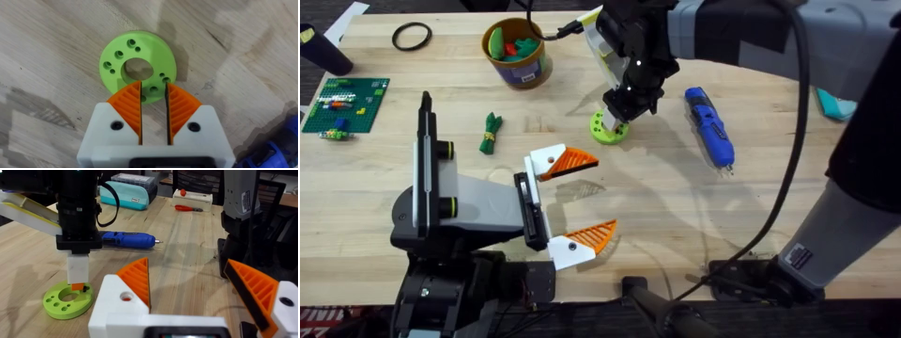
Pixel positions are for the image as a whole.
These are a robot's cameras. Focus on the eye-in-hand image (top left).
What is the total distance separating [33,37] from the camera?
203 millimetres

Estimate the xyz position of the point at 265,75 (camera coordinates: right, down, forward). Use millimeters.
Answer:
(137, -7, 203)

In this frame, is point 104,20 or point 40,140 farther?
point 40,140

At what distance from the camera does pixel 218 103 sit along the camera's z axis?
0.225m

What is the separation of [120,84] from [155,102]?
58mm

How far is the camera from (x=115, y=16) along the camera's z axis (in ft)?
0.608

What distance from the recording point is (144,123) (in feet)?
0.819

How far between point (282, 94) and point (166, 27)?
0.167m

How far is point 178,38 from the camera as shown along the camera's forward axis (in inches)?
7.53

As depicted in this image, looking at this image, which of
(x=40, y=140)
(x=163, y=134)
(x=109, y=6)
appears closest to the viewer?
(x=109, y=6)

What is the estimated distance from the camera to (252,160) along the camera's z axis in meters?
0.237

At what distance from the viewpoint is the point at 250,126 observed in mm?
238

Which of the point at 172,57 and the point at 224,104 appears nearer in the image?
the point at 172,57

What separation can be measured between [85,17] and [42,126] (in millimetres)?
189

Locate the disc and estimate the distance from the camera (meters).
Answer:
[112, 51], 0.188 meters

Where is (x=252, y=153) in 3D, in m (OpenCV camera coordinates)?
(0.147, 0.105, 0.248)

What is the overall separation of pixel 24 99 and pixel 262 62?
1.044ft

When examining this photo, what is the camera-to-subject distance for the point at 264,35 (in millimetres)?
183
